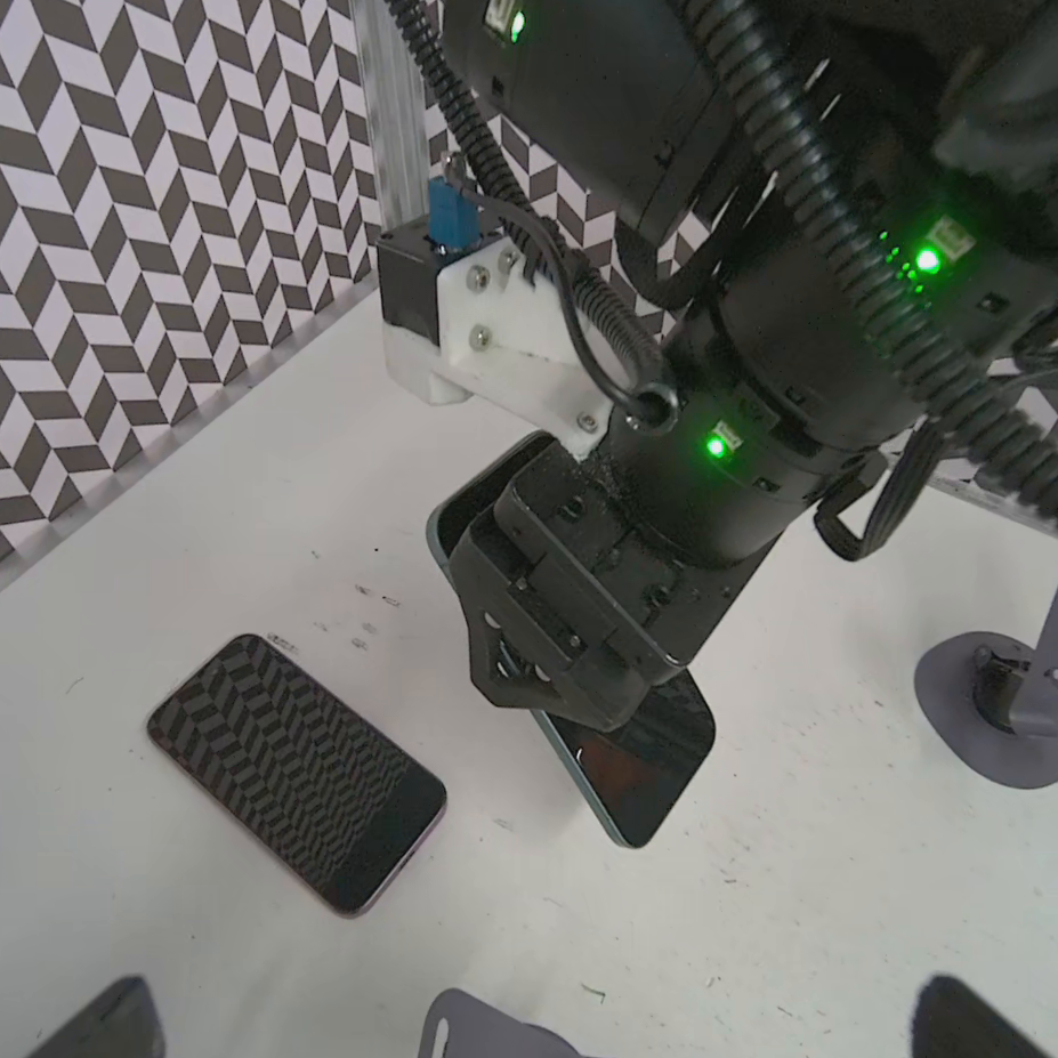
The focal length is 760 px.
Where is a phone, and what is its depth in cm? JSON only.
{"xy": [305, 773], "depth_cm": 36.9}
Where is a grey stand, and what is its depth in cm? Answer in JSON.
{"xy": [982, 701], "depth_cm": 39.5}
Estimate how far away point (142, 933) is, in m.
0.333
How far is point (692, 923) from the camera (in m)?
0.337
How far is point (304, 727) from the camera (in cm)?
38.3
